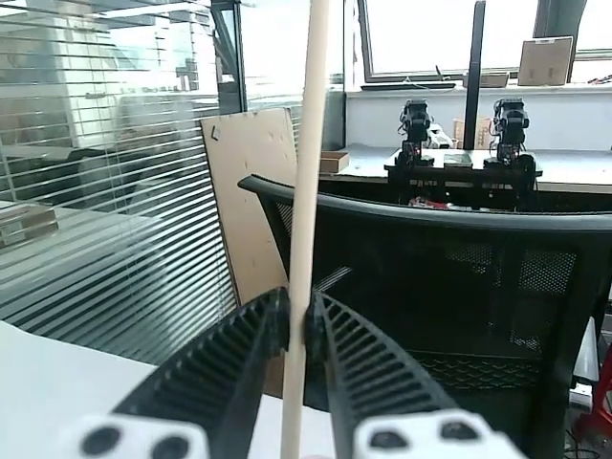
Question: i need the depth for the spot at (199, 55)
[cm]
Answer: 102.4 centimetres, roughly.

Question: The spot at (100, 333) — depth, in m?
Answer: The camera is 0.828 metres from the spot at (100, 333).

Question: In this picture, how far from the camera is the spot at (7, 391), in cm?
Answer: 47.1 centimetres, roughly.

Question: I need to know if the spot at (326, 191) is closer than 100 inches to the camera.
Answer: Yes

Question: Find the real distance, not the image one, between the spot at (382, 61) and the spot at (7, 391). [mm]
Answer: Approximately 1829 millimetres.

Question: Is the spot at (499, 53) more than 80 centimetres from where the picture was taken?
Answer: Yes

